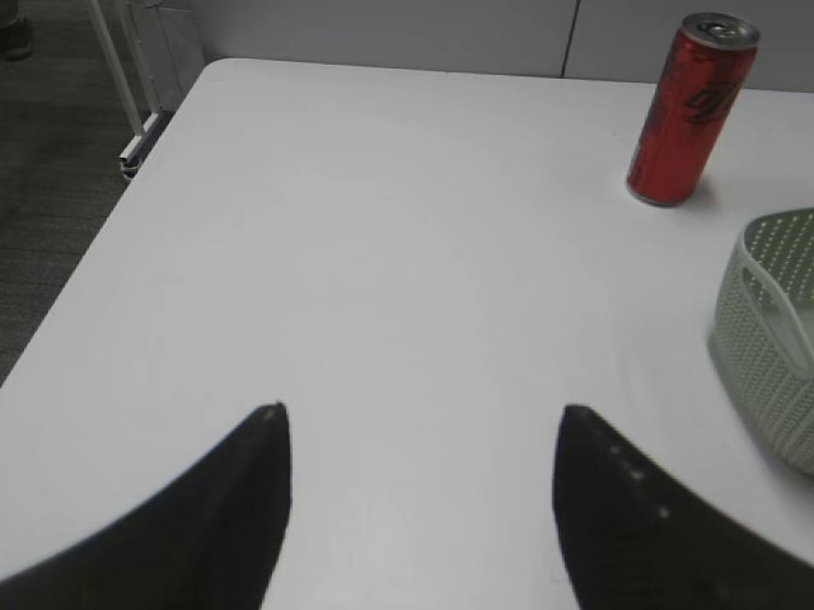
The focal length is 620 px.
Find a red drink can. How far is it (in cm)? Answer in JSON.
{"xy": [714, 50], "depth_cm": 42.9}
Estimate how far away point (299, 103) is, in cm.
63.6
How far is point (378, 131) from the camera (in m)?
0.606
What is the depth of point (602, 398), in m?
0.407
